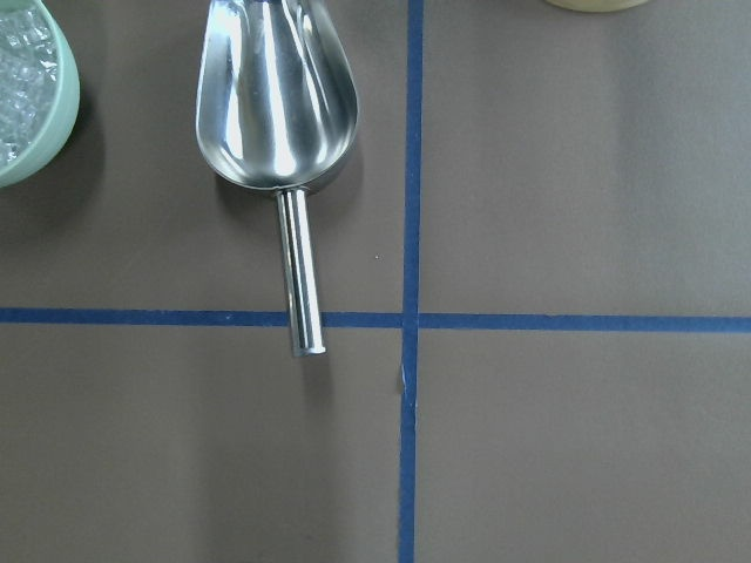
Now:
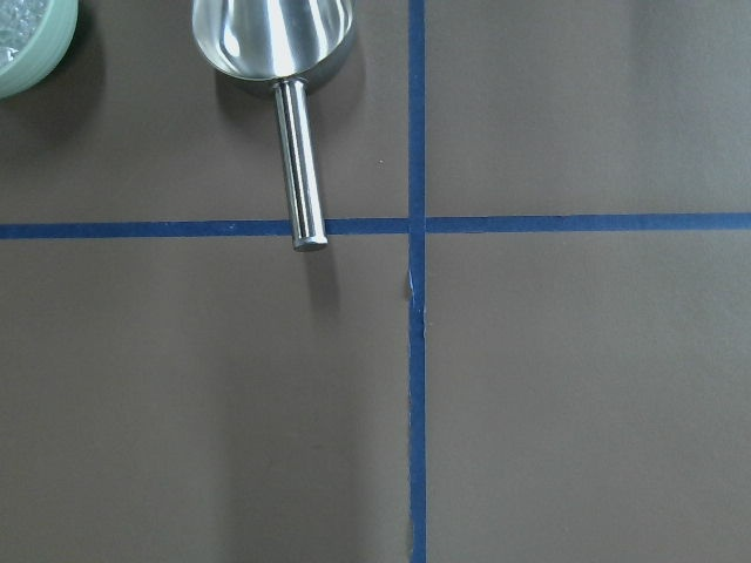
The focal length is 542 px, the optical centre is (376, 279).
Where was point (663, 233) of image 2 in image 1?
[645, 335]
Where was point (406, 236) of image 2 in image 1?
[399, 330]
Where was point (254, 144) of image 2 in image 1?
[252, 236]
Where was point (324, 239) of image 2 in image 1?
[322, 348]
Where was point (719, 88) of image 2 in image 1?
[700, 197]
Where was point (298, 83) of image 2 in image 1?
[300, 192]
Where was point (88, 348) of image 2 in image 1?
[80, 435]
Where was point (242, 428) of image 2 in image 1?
[234, 517]
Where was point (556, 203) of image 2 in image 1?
[545, 303]
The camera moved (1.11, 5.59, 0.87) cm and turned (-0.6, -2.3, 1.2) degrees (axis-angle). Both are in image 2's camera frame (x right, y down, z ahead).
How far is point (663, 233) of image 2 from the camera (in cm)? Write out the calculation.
Match in image 1: (645, 335)
Lens distortion: small
With the camera's turn undone = (645, 335) rotated by (0.6, 2.3, -1.2) degrees = (673, 324)
Shift in y = 324 - 233 = 91 px
Pixels from centre = 324 - 279 = 45 px
Depth = (focal length * move down - pixels from centre * move ahead) / shift = (542 * 5.59 - 45 * 0.87) / 91 = (3029.78 - 39.15) / 91 = 2990.63 / 91 = 32.9 cm
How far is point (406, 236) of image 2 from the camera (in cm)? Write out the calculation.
Match in image 1: (399, 330)
Lens distortion: small
With the camera's turn undone = (399, 330) rotated by (0.6, 2.3, -1.2) degrees = (422, 324)
Shift in y = 324 - 236 = 88 px
Pixels from centre = 324 - 279 = 45 px
Depth = (focal length * move down - pixels from centre * move ahead) / shift = (542 * 5.59 - 45 * 0.87) / 88 = (3029.78 - 39.15) / 88 = 2990.63 / 88 = 34.0 cm
